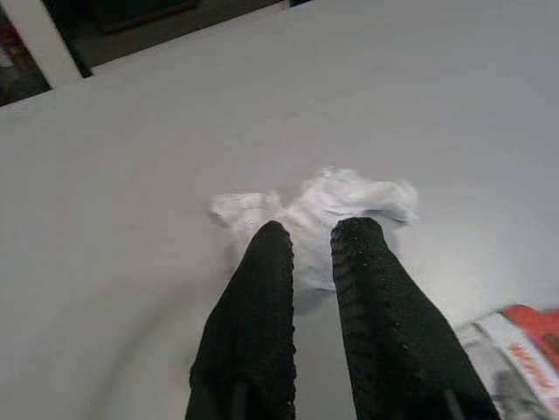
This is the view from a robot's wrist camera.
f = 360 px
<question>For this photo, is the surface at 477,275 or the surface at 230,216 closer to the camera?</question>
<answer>surface at 477,275</answer>
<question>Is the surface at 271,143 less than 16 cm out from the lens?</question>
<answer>no</answer>
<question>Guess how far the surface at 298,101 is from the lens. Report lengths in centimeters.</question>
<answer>28.8</answer>
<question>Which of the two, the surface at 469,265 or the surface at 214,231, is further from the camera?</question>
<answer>surface at 214,231</answer>
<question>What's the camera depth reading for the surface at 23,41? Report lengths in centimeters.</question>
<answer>63.5</answer>
